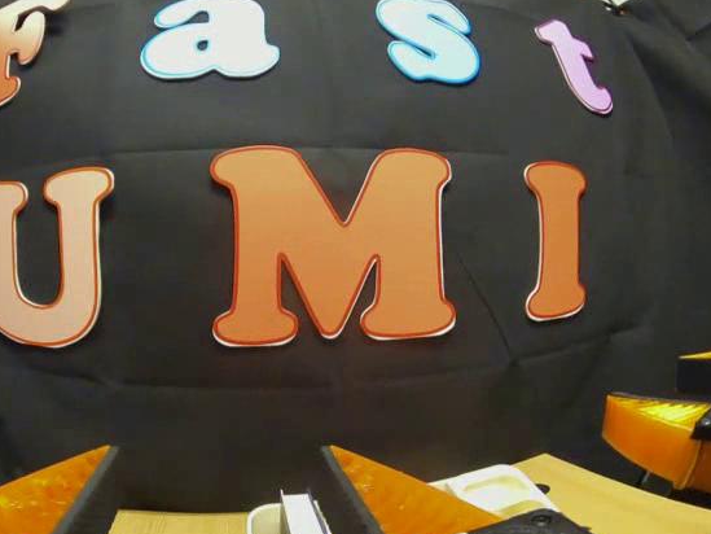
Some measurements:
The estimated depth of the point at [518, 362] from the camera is 0.618 m.
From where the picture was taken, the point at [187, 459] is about 0.480 m away.
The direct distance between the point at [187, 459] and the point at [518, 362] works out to 0.520 m.
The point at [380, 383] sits 0.550 m from the camera.
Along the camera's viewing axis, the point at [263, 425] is 0.512 m out.
